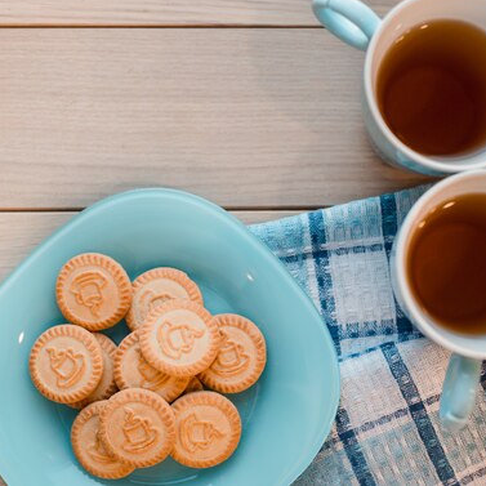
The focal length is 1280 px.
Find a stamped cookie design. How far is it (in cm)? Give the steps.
Pixel: (179, 338)
Endpoints: (139, 330), (218, 346)
Size in the image = √((218 - 139)² + (346 - 330)²) = 81 px
True size ≈ 4.1 cm
Depth = focal length × true size / size in the image = 1280 × 4.1 / 81 = 64.8 cm
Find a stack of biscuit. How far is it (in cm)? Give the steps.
Pixel: (146, 369)
Endpoints: (56, 294), (239, 441)
Size in the image = √((239 - 56)² + (441 - 294)²) = 235 px
True size ≈ 12.1 cm
Depth = focal length × true size / size in the image = 1280 × 12.1 / 235 = 65.9 cm
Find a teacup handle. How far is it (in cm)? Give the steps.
Pixel: (459, 392)
Endpoints: (450, 431), (467, 357)
Size in the image = √((467 - 450)² + (431 - 357)²) = 76 px
True size ≈ 3.5 cm
Depth = focal length × true size / size in the image = 1280 × 3.5 / 76 = 58.9 cm
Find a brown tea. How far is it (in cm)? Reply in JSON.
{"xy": [478, 263], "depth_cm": 64.9}
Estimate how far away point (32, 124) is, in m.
0.702
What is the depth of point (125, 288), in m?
0.669
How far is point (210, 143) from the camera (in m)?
0.702
